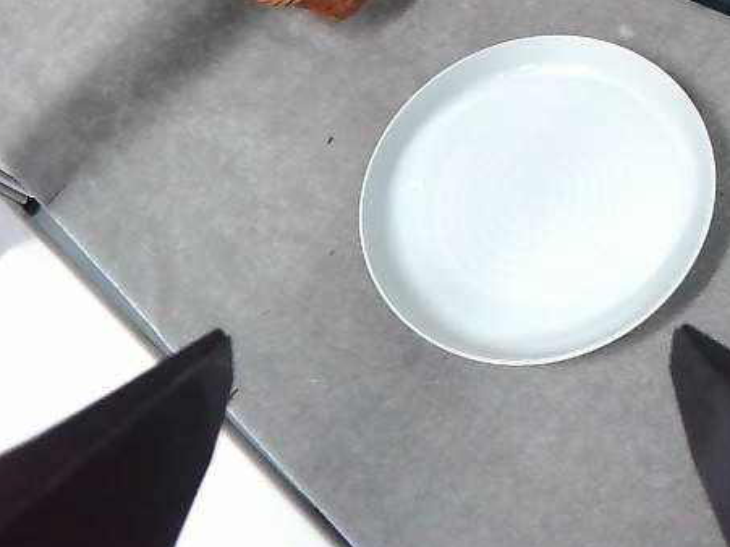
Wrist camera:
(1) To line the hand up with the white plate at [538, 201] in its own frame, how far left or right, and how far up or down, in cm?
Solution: Right: 4cm / down: 8cm.
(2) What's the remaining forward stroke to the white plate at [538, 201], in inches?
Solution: About 10in.
